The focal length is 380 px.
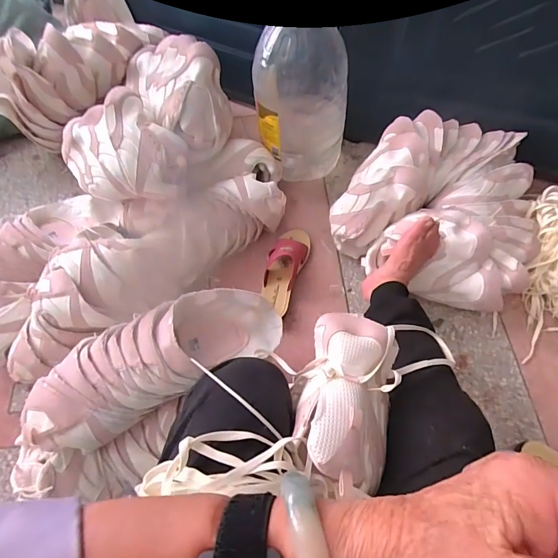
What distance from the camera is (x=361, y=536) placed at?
147 mm

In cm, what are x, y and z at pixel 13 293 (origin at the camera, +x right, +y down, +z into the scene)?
(-52.2, 2.8, 75.0)

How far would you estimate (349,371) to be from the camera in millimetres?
436

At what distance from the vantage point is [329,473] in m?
0.369

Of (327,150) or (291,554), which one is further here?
(327,150)

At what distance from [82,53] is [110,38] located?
69 millimetres

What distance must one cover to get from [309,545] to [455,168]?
832mm

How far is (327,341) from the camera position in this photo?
46.6 centimetres

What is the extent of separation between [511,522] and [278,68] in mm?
790

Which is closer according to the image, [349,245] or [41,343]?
[41,343]

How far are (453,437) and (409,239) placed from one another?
401 millimetres

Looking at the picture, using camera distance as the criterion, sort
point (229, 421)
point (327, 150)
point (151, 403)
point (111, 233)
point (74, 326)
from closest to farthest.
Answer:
point (229, 421) < point (151, 403) < point (74, 326) < point (111, 233) < point (327, 150)

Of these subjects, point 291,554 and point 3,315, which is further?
point 3,315

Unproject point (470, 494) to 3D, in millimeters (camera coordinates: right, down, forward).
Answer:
(72, 81, 143)

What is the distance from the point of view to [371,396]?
444 mm

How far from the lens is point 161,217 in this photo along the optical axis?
34.06 inches

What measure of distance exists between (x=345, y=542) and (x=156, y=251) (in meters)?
0.686

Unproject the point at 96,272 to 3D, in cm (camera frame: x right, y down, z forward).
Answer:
(-32.9, -1.2, 68.6)

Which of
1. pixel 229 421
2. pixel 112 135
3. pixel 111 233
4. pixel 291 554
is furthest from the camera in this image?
pixel 111 233

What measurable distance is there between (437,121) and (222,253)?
0.553 metres

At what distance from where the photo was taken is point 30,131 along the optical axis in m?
0.939

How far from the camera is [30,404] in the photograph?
548 millimetres

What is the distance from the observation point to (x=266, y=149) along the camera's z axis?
0.879 m
